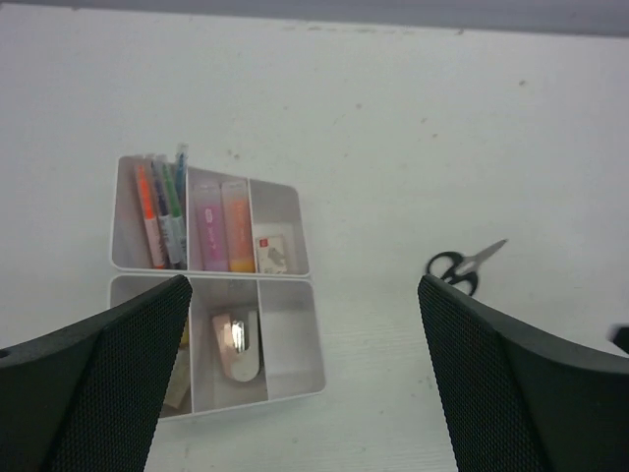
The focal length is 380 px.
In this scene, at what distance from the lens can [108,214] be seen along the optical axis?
40.8cm

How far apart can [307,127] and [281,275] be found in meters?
0.242

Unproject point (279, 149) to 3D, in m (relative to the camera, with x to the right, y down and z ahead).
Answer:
(-0.050, -0.109, 0.468)

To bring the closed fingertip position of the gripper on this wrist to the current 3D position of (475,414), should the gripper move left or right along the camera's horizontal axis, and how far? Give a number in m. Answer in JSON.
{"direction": "right", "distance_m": 0.049}

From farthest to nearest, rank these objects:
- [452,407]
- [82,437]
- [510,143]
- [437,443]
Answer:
1. [510,143]
2. [437,443]
3. [452,407]
4. [82,437]

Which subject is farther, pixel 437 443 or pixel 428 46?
pixel 428 46

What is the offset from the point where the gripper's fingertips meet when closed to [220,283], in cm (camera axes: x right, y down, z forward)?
(-7.0, 1.0, 15.1)

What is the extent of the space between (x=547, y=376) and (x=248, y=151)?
434mm

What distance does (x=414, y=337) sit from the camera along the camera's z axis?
39.9cm

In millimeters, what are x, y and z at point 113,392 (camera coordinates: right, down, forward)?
(-52, 39, 96)

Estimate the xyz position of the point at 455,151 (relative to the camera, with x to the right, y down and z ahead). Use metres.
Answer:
(0.178, -0.115, 0.503)

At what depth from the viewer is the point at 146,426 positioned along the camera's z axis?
0.375ft

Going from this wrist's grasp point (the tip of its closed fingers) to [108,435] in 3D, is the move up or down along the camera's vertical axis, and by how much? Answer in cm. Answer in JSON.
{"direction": "down", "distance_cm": 2.4}

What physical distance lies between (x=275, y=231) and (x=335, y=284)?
8.6 centimetres

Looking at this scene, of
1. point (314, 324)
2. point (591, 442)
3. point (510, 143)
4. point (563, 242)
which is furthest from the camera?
point (510, 143)

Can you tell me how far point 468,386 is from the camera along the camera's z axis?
104mm

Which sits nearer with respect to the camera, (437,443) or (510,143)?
(437,443)

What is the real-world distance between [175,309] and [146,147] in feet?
1.208

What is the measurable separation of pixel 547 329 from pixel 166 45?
0.591 meters

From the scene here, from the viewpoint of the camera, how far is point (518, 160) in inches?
20.11

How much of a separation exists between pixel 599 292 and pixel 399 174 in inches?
10.76

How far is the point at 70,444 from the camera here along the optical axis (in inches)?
3.13

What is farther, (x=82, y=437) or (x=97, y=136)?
(x=97, y=136)

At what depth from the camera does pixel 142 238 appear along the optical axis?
1.062 feet

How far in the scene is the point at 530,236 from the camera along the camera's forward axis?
0.466 m

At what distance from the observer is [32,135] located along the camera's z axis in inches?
17.03

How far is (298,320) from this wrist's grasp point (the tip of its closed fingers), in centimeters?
24.4
